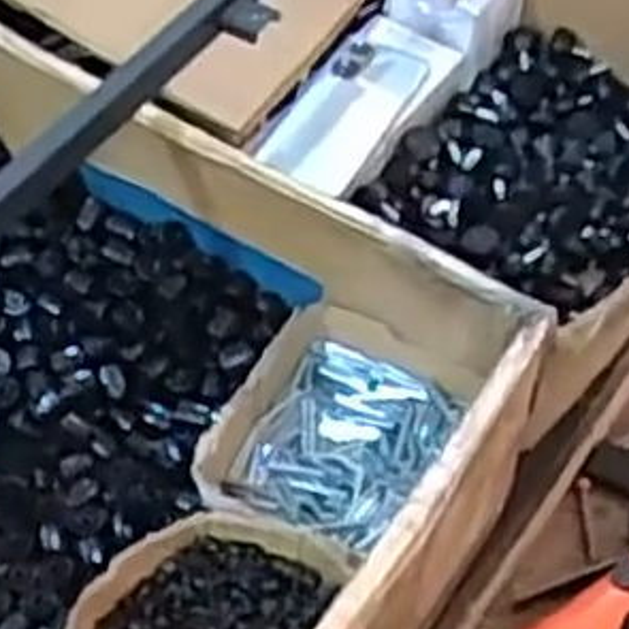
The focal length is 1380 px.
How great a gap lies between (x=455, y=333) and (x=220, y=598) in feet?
0.674

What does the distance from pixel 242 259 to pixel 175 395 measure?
108 millimetres

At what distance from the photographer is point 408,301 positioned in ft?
2.766

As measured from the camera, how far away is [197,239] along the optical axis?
0.949 m

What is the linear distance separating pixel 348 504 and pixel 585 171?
34.3 cm

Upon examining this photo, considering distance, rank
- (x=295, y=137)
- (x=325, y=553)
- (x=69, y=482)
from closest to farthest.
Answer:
1. (x=325, y=553)
2. (x=69, y=482)
3. (x=295, y=137)

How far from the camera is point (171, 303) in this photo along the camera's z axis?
0.945 metres

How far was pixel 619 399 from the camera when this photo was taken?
0.994 metres

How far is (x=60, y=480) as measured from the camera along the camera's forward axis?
893mm

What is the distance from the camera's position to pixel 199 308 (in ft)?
3.065

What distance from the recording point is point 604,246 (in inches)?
39.22

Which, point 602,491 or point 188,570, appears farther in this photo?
point 602,491

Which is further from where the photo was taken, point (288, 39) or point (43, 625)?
point (288, 39)

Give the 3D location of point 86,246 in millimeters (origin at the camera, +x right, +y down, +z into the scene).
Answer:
(-155, -47, 952)

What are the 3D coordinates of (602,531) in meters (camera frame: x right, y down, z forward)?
(0.199, 0.151, 0.953)

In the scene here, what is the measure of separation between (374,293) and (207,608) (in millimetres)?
212

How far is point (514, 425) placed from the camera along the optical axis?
2.636 feet

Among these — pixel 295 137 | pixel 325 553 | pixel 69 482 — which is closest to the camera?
pixel 325 553

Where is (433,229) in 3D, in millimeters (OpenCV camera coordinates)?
(88, -63, 1008)

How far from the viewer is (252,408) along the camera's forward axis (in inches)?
34.26

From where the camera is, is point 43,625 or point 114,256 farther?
point 114,256

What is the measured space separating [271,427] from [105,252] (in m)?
0.172

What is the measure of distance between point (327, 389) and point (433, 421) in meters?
0.083
